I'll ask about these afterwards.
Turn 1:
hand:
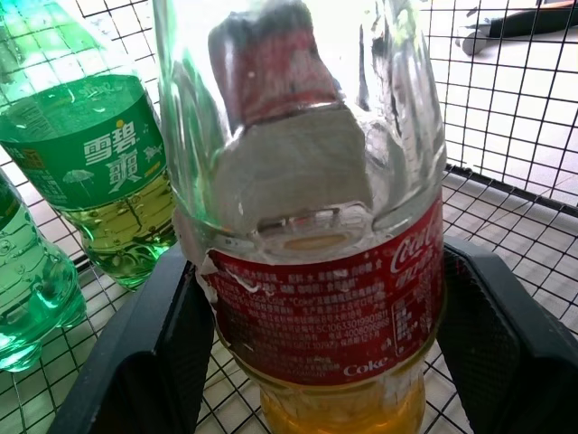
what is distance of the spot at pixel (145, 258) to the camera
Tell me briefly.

I'd say 0.17 meters.

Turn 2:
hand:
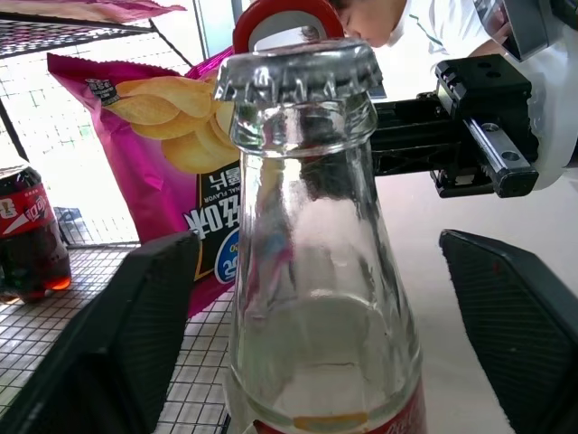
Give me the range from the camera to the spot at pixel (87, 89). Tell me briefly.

About 0.21 meters from the camera.

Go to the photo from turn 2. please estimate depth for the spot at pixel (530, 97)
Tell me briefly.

Maybe 0.14 meters.

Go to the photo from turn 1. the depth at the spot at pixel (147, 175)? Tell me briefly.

Its depth is about 0.15 meters.

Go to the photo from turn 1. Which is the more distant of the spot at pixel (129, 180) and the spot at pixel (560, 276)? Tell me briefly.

The spot at pixel (560, 276), it's more distant.

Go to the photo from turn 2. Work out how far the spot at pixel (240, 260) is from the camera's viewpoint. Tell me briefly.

Depth: 0.09 meters.

